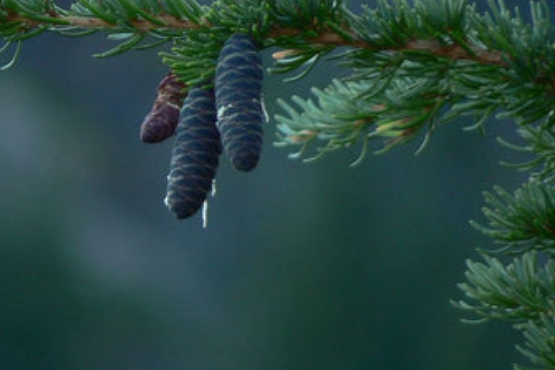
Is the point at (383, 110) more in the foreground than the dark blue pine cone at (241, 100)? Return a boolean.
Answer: False
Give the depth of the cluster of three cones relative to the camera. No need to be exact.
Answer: 746 millimeters
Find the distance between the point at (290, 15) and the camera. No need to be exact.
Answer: 758 millimeters
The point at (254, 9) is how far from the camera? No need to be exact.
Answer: 744 millimeters
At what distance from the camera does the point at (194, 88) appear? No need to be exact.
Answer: 761 millimeters
